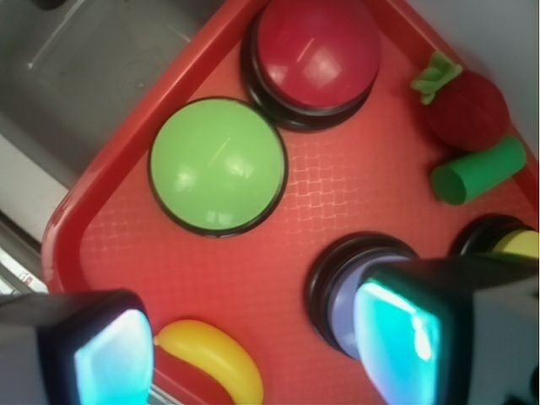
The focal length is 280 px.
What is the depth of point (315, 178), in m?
0.183
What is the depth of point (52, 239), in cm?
16.0
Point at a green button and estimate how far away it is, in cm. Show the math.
Position in the image: (218, 159)
Edge pixels: (166, 121), (269, 213)
Apparent span = √((269 - 166)² + (213 - 121)²) = 138 px
Real span ≈ 7.4 cm
Depth = focal length · real span / apparent span = 280 · 7.4 / 138 = 15.0 cm
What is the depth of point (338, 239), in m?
0.187
